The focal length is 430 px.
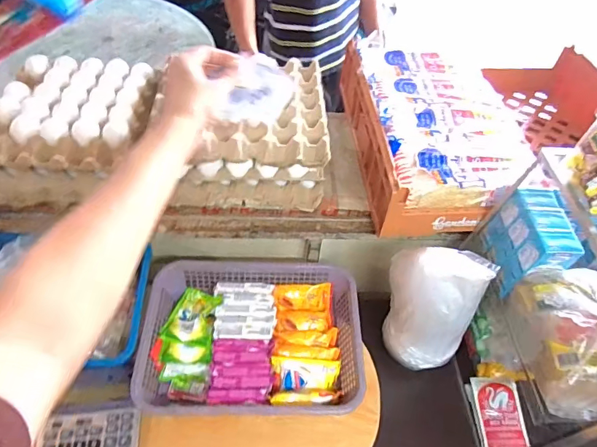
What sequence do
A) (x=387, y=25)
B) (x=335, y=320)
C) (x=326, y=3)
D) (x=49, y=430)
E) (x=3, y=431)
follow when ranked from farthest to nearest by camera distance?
(x=387, y=25) > (x=326, y=3) > (x=335, y=320) > (x=49, y=430) > (x=3, y=431)

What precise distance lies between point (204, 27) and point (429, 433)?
1492 mm

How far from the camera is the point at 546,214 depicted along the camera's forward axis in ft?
1.997

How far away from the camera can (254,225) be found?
791mm

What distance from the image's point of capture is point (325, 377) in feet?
2.300

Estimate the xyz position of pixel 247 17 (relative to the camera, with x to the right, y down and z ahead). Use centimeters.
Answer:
(-12.6, -51.4, 107.9)

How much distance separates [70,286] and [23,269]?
0.111 feet

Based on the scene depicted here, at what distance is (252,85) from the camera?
526mm

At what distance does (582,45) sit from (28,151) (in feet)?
7.936

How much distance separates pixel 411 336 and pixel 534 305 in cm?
19.2

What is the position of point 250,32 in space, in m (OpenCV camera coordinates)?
(-0.120, -0.475, 1.077)

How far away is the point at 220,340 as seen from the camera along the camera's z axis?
723mm

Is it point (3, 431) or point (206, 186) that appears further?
point (206, 186)

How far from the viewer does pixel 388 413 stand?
82.2 cm

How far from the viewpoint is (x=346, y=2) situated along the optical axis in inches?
48.00

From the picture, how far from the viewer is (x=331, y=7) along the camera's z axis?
1.204 meters

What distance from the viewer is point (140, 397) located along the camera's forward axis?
63.5 centimetres

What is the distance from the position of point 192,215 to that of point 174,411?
32.7 cm

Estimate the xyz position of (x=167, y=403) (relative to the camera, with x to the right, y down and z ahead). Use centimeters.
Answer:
(-19.5, 27.0, 64.7)

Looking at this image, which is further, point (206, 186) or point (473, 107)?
point (473, 107)

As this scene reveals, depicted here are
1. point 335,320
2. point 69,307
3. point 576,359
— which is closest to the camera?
point 69,307

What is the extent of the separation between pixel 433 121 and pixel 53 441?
80.6 centimetres

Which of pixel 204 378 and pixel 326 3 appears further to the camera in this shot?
pixel 326 3
